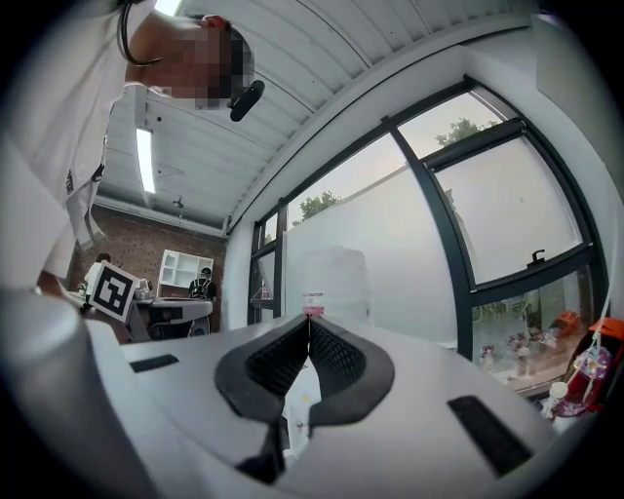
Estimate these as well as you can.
Question: Say the depth of pixel (289, 190).
A. 2.01 meters
B. 1.42 meters
Answer: A

Question: Pixel (207, 303) is how far from the camera?
A. 0.46 meters
B. 0.21 meters
C. 0.14 meters
D. 0.31 meters
Answer: B

Question: whether pixel (380, 145) is farther from the viewer than pixel (243, 238)
A. No
B. Yes
Answer: A

